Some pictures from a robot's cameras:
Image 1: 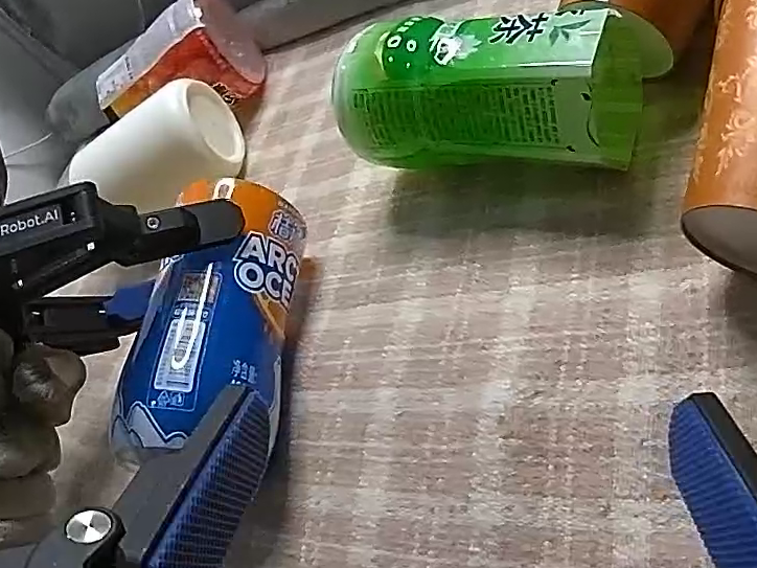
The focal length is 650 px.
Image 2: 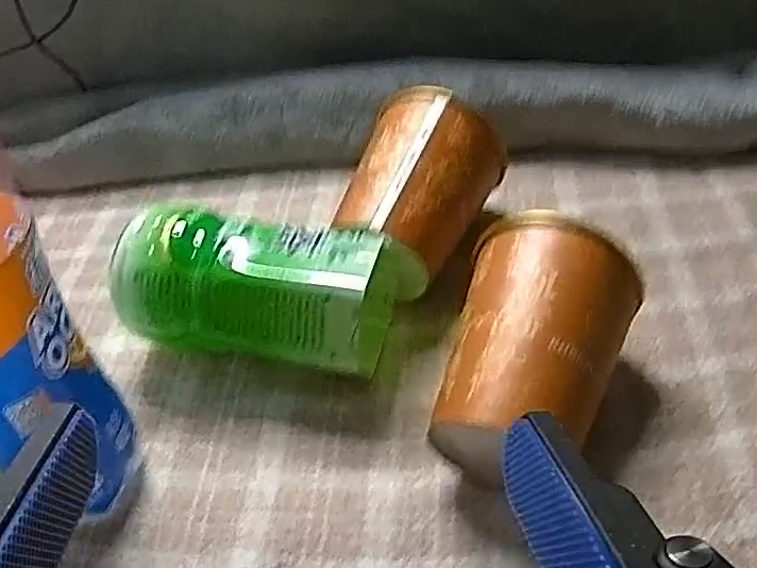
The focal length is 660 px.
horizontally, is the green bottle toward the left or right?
Left
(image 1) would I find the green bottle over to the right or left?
Right
